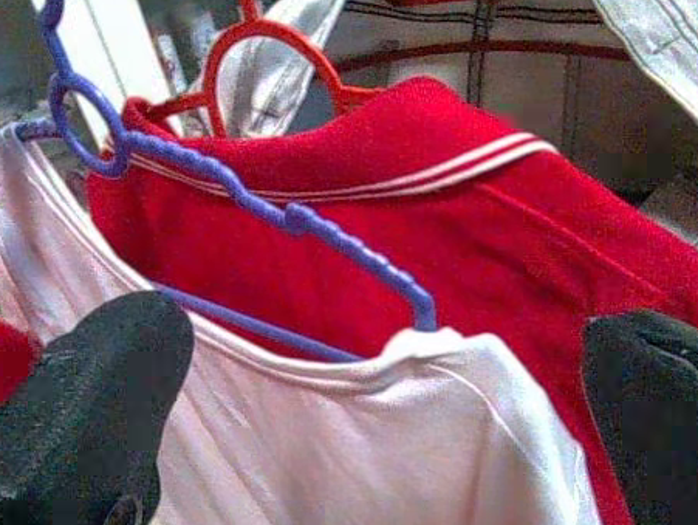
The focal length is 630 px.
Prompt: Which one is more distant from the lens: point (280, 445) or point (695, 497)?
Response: point (280, 445)

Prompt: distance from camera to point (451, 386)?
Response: 0.185 m

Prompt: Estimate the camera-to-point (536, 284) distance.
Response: 0.226 m

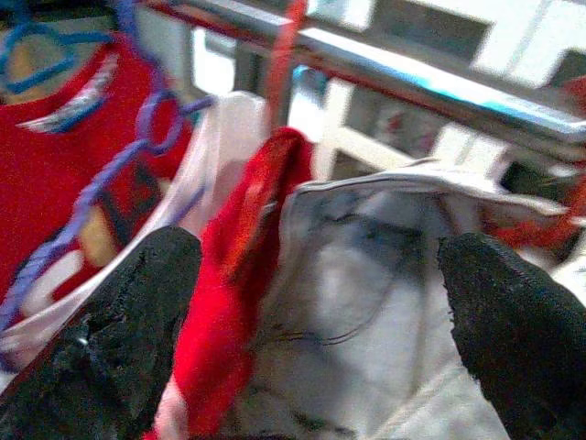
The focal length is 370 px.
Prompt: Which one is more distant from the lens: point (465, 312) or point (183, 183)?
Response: point (183, 183)

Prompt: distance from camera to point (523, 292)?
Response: 0.070 m

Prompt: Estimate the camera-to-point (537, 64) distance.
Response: 0.641 m

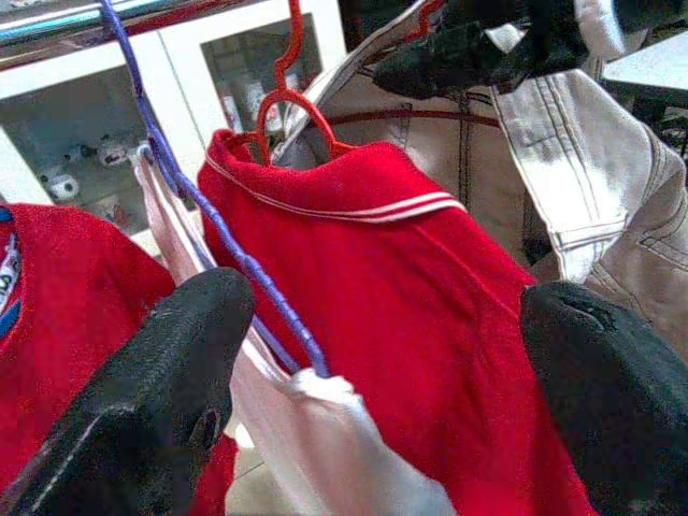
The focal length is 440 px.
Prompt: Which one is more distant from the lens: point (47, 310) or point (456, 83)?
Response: point (47, 310)

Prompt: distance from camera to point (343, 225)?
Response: 0.252 m

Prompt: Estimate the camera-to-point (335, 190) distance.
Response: 0.243 m

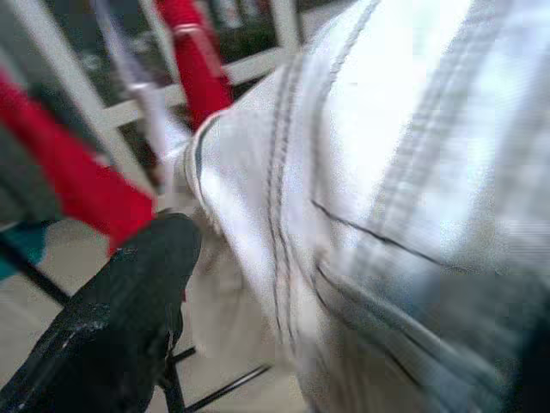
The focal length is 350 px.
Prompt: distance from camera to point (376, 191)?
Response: 0.074 m

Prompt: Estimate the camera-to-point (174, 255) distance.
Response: 0.082 m

